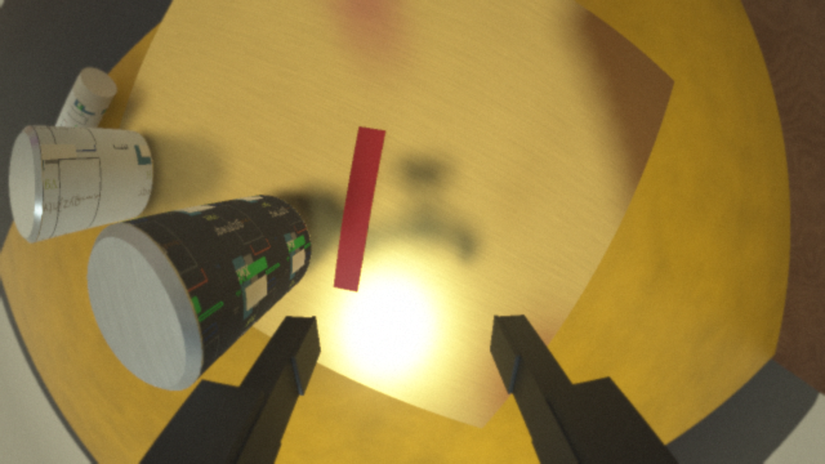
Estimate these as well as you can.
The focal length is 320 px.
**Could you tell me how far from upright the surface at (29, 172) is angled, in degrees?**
89 degrees

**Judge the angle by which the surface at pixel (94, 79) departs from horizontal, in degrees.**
90 degrees

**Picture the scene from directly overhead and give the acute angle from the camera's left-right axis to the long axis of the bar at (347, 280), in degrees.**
79 degrees

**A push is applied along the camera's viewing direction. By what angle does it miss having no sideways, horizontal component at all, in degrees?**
11 degrees

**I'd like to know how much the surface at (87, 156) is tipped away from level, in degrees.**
90 degrees

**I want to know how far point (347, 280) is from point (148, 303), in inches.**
5 inches

